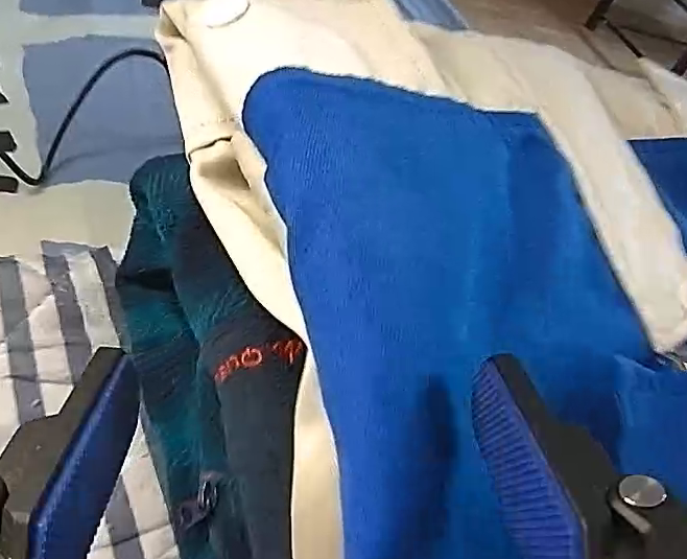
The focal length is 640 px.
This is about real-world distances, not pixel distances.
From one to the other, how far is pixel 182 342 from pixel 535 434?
15.8 centimetres

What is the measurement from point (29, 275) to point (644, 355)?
0.222m

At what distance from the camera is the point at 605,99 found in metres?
0.256

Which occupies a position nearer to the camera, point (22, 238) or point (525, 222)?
point (525, 222)

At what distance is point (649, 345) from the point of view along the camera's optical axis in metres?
0.172

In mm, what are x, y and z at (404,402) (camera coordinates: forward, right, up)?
(115, 11, -22)

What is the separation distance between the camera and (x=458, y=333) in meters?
0.130

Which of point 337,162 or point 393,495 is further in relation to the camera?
point 337,162

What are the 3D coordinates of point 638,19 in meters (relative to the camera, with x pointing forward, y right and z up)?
(1.820, 0.982, 0.814)

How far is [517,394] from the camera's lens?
0.325 ft

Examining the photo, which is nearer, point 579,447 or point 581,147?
point 579,447

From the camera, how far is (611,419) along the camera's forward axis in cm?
13.8

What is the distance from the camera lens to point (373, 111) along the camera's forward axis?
15.6 cm

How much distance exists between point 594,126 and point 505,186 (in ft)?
0.264

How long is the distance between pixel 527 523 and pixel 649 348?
0.107m

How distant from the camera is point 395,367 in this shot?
117 mm

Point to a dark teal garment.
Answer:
(193, 333)

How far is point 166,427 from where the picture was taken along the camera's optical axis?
214mm
